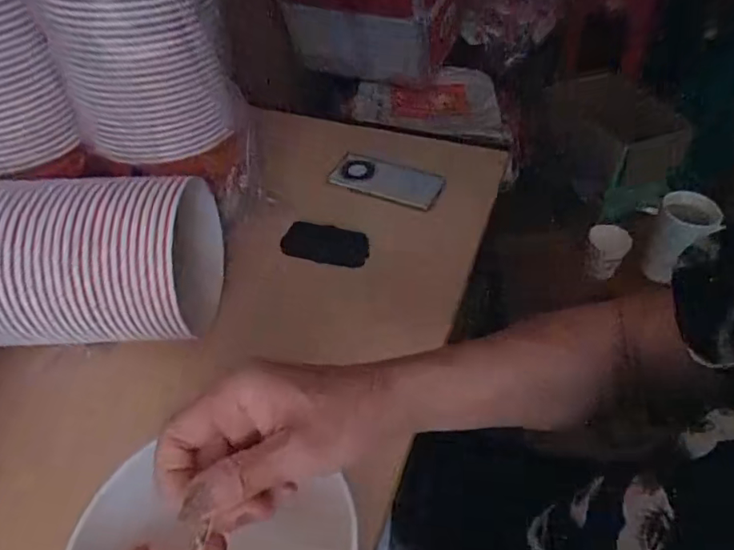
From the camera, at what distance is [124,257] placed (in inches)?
21.21

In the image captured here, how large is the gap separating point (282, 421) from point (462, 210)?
507mm

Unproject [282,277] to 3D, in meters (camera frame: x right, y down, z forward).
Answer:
(-0.103, 0.002, 0.660)

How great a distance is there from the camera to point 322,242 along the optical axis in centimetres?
66.6

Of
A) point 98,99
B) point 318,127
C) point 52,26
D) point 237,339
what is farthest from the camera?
point 318,127

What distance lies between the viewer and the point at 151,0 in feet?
1.613

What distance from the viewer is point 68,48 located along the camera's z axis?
52.6cm

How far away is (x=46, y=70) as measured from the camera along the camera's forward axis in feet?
1.799

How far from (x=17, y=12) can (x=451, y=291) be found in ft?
1.792

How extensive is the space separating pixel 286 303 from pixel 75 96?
0.323 m

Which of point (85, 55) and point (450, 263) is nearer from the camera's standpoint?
point (85, 55)

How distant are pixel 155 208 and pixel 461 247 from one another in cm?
36.8

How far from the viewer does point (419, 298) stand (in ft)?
2.213

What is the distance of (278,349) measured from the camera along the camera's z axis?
661 mm

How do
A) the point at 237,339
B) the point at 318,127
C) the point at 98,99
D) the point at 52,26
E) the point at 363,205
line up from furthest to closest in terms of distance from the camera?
1. the point at 318,127
2. the point at 363,205
3. the point at 237,339
4. the point at 98,99
5. the point at 52,26

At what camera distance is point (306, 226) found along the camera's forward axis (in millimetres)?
665

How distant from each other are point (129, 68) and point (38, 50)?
88 mm

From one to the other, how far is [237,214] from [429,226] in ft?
0.837

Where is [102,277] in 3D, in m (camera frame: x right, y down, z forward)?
(-0.262, 0.002, 0.537)

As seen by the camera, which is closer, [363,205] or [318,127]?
[363,205]

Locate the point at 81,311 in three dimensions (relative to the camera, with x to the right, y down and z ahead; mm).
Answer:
(-278, 34, 529)

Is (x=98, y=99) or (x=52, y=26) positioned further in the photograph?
(x=98, y=99)

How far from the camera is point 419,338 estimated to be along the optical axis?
677mm
